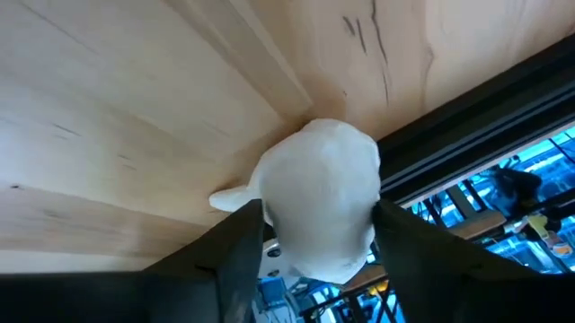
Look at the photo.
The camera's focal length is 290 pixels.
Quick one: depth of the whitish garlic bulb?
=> ~10 cm.
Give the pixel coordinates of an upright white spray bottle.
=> Not in view.
